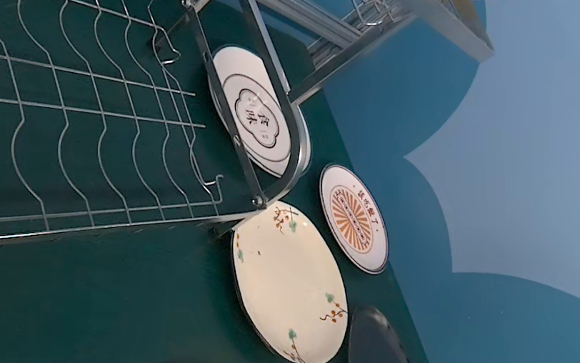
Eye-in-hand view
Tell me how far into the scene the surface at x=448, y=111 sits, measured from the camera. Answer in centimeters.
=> 79.4 cm
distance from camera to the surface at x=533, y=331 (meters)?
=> 0.731 m
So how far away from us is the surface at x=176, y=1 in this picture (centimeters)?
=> 60.8 cm
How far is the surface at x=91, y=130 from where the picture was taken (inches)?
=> 17.6 in
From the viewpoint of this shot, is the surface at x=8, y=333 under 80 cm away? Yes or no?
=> Yes
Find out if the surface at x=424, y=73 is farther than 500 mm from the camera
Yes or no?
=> Yes
